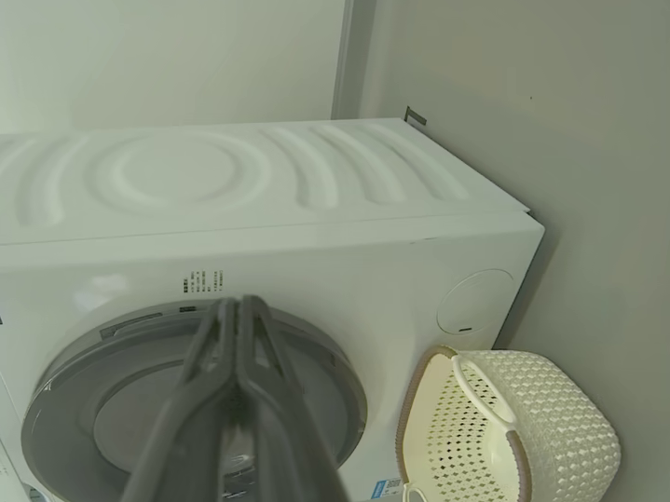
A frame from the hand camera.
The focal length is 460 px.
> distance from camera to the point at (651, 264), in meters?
0.510
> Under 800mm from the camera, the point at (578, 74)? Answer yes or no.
yes
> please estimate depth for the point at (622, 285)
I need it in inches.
21.3
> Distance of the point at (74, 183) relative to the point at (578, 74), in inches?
24.4
